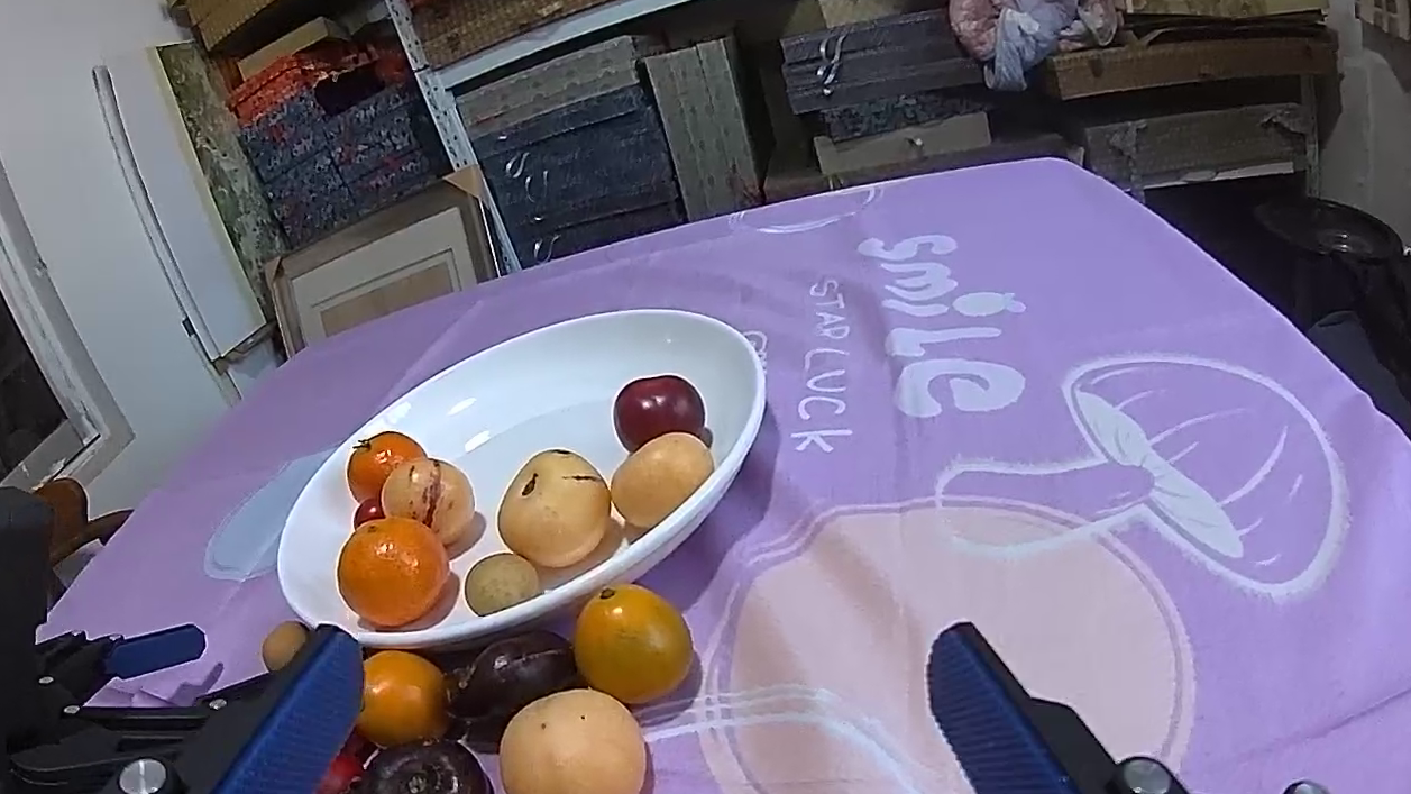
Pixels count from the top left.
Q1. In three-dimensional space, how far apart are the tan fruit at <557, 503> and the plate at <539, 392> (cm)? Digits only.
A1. 17

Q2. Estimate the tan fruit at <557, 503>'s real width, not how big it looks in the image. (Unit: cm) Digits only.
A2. 4

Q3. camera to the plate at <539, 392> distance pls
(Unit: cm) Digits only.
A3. 42

